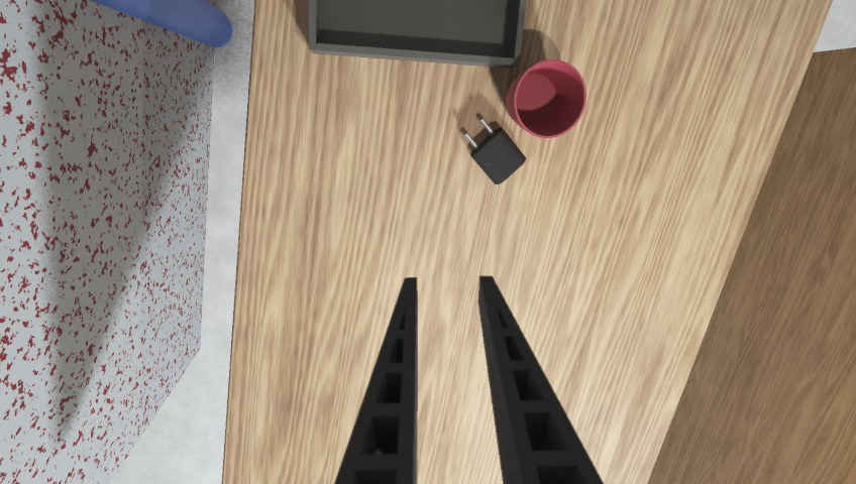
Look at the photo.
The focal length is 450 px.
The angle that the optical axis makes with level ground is 71 degrees.
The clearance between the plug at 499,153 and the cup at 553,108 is 1.2 cm.
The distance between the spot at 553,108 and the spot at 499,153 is 6.7 cm.
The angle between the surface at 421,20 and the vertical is 90 degrees.
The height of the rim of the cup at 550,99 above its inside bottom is 4.2 cm.
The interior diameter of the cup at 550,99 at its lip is 5.9 cm.
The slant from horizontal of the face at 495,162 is 2 degrees.
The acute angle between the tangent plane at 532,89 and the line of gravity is 90 degrees.
